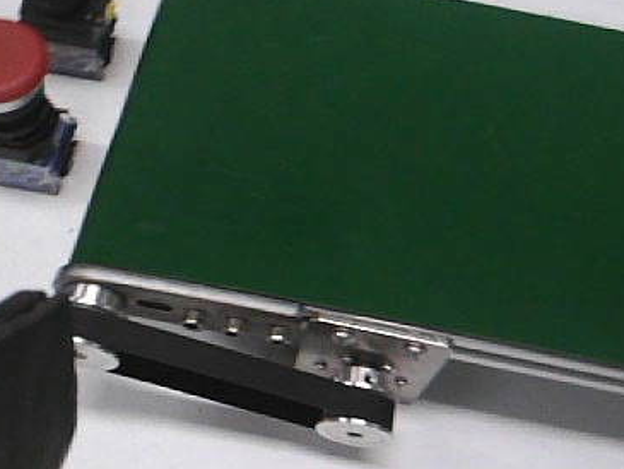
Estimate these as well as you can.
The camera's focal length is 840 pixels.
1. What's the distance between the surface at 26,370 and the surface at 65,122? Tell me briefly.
My estimate is 285 millimeters.
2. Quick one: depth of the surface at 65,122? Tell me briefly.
Maybe 360 millimeters.
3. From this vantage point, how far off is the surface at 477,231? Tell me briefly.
Close to 300 millimeters.
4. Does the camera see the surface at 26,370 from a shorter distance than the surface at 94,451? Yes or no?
yes
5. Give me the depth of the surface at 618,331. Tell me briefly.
Estimated at 288 millimeters.
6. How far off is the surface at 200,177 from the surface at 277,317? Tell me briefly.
59 millimeters or so.
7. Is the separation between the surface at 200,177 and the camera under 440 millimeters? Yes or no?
yes
